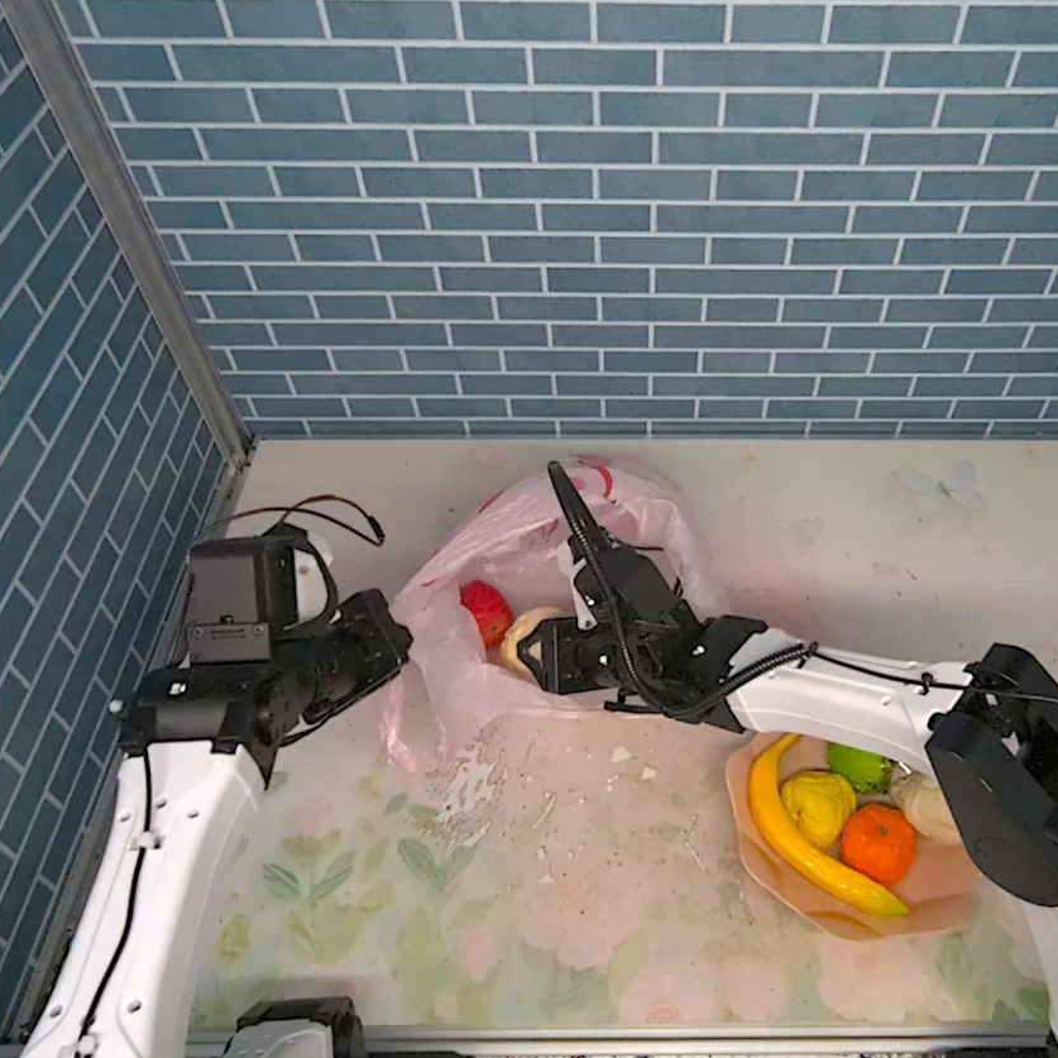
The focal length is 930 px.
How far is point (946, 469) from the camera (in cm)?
121.8
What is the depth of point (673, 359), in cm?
117.0
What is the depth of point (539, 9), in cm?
85.4
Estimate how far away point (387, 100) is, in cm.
91.8
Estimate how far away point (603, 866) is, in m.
0.881
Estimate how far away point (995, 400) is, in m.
1.226
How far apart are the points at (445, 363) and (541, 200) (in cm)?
26.6
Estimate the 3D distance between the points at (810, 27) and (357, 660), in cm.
69.3
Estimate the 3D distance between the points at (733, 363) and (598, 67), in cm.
40.0
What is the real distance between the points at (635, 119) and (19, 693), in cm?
79.4
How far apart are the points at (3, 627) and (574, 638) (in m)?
0.496
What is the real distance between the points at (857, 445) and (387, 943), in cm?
81.5
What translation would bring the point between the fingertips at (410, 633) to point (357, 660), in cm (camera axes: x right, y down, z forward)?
-1.1, 0.6, -11.2
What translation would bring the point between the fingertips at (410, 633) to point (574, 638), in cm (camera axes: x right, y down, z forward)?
13.8, 0.8, 2.9
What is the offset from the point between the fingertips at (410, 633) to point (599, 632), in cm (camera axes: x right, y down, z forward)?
16.5, -0.9, -6.6
